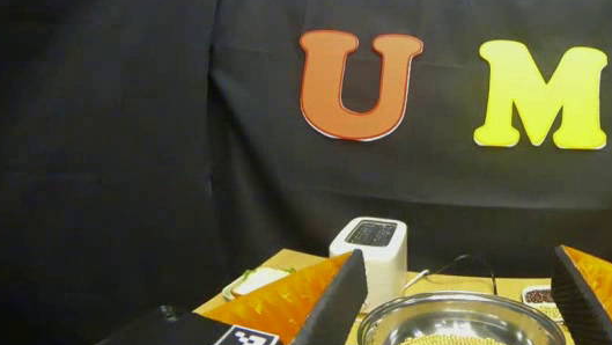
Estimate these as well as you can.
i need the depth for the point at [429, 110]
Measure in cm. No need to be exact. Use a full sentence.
The camera is separated from the point at [429, 110] by 83 centimetres.
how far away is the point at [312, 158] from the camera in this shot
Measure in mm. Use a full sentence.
Along the camera's viewing axis, the point at [312, 158] is 951 millimetres out.
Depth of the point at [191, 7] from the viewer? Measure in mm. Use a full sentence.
The z-distance from the camera to the point at [191, 7] is 914 millimetres.
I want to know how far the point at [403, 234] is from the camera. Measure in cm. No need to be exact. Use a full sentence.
In camera coordinates, the point at [403, 234] has a depth of 71 centimetres.
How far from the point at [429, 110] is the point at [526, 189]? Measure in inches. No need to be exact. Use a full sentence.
The distance separating the point at [526, 189] and the point at [429, 110] is roughly 13 inches.
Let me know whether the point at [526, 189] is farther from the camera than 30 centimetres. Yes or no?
Yes
